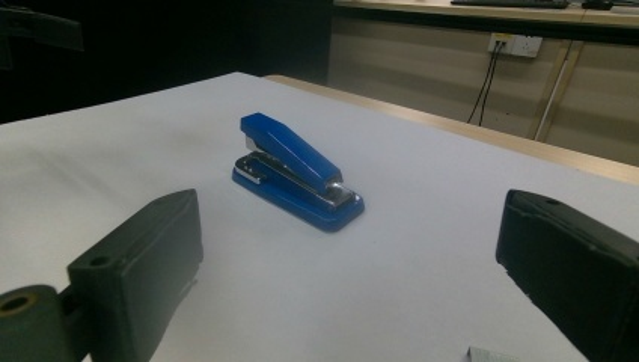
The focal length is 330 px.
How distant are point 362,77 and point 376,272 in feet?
5.07

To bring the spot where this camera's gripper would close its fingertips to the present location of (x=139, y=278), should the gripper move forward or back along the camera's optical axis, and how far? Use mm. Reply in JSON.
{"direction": "back", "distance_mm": 50}

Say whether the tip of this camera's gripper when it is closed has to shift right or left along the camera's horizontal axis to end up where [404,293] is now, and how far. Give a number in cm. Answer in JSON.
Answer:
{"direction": "right", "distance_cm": 4.6}

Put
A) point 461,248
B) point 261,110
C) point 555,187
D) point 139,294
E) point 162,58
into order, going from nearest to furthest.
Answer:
point 139,294
point 461,248
point 555,187
point 261,110
point 162,58

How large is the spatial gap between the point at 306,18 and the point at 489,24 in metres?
0.68

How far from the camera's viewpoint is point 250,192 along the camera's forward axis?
0.31m

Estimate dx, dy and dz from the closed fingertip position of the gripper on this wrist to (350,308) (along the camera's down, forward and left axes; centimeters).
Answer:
(7.2, 8.7, -1.0)

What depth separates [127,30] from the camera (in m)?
0.75

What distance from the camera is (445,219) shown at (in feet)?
0.90

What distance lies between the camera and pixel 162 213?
7.5 cm

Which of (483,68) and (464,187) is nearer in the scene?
(464,187)

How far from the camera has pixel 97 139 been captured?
0.40 metres

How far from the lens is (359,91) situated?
1686 mm

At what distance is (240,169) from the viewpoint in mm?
313

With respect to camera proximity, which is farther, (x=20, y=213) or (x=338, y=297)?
(x=20, y=213)

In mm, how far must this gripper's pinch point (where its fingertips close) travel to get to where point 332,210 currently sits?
150

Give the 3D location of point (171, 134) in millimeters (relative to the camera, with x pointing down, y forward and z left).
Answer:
(-58, 416, 188)

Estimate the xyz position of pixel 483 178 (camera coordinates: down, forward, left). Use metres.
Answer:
(-0.002, 0.329, -0.165)

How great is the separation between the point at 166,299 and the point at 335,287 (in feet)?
0.51

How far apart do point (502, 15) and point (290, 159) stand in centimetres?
127.7

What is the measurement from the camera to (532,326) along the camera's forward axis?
0.620ft

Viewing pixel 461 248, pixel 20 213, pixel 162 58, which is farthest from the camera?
pixel 162 58

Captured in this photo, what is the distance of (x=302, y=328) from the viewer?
18.8 centimetres

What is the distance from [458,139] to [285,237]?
268 millimetres

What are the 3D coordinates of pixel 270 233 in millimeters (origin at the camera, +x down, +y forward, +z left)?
(41, 259, 38)

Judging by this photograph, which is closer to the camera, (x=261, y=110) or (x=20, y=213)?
(x=20, y=213)

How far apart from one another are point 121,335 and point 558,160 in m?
0.48
